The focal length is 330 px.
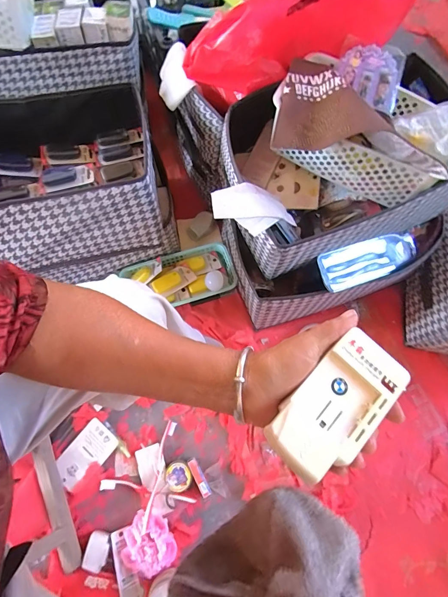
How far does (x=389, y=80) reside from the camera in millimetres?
559

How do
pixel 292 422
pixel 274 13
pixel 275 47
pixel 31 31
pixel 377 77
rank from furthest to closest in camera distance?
1. pixel 31 31
2. pixel 377 77
3. pixel 275 47
4. pixel 274 13
5. pixel 292 422

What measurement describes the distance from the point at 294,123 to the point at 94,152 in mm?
448

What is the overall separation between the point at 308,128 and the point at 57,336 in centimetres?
43.8

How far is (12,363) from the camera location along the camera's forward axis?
0.26 metres

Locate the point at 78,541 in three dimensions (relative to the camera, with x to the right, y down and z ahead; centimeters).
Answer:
(-26.3, 43.0, 62.6)

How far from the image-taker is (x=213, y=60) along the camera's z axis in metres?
0.48

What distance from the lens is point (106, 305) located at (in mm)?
280

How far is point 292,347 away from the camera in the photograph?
26.4 cm

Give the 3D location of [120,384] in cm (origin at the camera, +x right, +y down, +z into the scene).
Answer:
(-8.5, 6.8, 27.5)

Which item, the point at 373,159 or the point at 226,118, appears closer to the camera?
the point at 373,159

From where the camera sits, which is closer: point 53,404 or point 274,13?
point 53,404

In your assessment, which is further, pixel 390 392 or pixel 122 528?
pixel 122 528

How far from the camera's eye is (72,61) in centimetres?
65.3

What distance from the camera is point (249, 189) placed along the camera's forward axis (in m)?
0.50

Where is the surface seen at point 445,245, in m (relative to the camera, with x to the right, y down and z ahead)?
(0.466, -0.115, 0.702)

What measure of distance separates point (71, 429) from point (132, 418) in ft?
0.41

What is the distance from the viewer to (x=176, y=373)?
271 mm

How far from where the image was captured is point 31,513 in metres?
0.65

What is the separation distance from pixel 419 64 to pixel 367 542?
90.6 centimetres

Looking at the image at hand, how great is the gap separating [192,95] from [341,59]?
0.940 ft

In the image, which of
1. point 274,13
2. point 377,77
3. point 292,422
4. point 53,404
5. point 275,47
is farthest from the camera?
point 377,77

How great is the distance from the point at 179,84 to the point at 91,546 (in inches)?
34.82
